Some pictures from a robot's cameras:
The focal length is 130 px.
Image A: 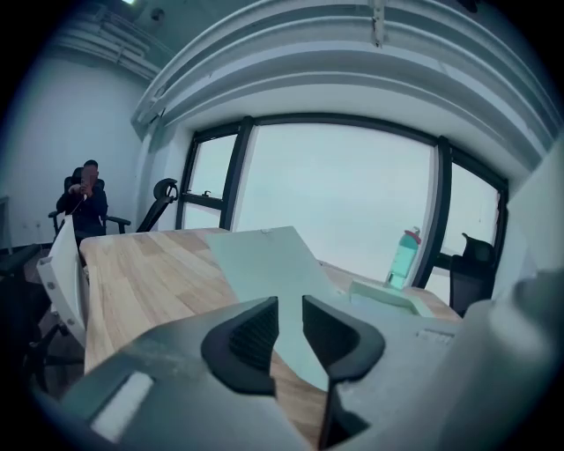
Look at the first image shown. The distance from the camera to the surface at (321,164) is thirty-six inches.
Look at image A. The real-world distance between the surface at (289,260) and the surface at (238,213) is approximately forty inches.
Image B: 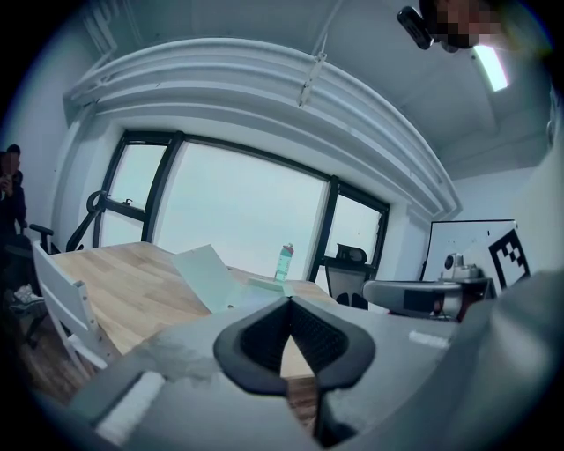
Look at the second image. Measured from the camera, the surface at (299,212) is fifty-one inches away.
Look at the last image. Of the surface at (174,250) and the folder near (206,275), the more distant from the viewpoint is the surface at (174,250).
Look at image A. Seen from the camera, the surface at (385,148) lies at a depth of twenty-nine inches.
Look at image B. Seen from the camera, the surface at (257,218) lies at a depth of forty-eight inches.
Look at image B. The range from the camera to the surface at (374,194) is fifty-five inches.
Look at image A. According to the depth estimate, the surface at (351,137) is thirty-two inches from the camera.
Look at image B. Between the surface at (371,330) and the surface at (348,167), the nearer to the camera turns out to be the surface at (371,330).
